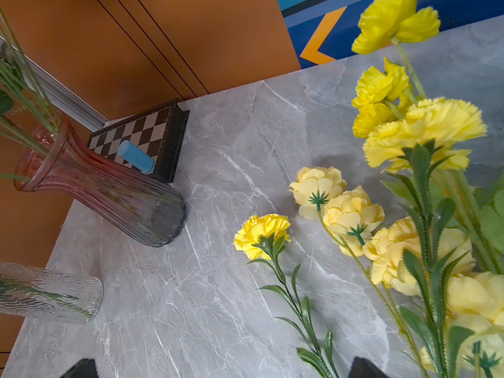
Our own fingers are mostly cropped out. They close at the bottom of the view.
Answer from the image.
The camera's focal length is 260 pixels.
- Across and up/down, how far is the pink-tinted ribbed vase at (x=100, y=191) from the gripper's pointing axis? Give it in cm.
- 16.1 cm to the left and 2.7 cm down
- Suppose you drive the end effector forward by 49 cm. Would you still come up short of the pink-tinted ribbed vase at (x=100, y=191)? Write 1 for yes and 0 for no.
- 0
